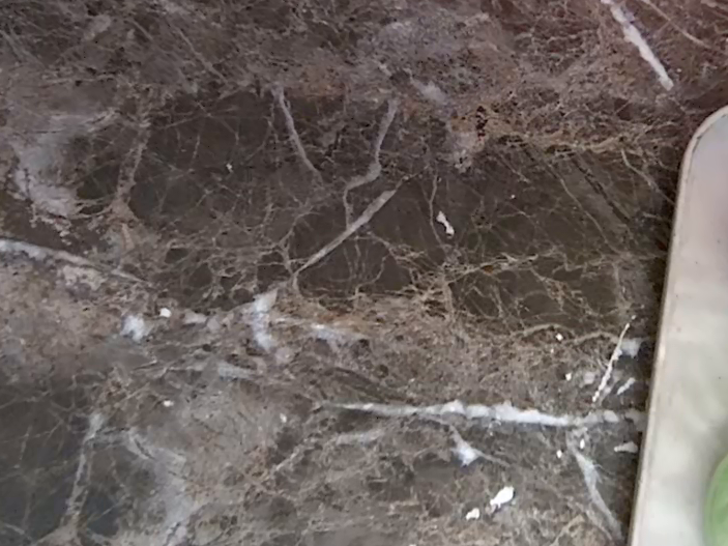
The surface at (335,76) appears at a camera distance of 278 millimeters.
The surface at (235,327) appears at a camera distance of 273 millimeters.
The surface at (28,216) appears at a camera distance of 284 millimeters.
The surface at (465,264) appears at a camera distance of 266 millimeters.
